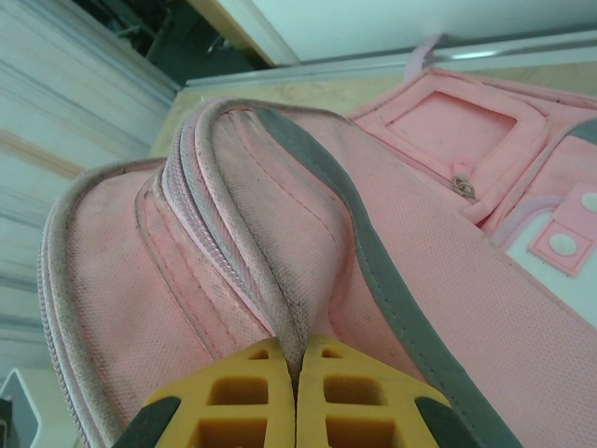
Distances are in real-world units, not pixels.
point-to-point distance pixel (218, 397)–pixel (427, 426):
1.5 inches
lens-to-pixel (76, 344) distance:
3.3 inches
dist pixel (76, 344) to pixel (187, 291):
1.1 inches
more remote of pixel (187, 291) and pixel (221, 401):
Pixel (187, 291)
nearer the camera, pixel (307, 270) or pixel (427, 426):
Pixel (427, 426)
